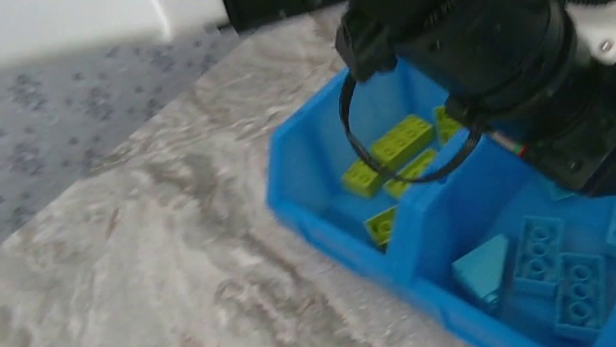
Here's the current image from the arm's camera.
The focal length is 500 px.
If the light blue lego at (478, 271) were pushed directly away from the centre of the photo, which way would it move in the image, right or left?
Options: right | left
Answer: right
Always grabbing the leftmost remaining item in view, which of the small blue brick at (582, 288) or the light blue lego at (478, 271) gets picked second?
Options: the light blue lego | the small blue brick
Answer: the small blue brick
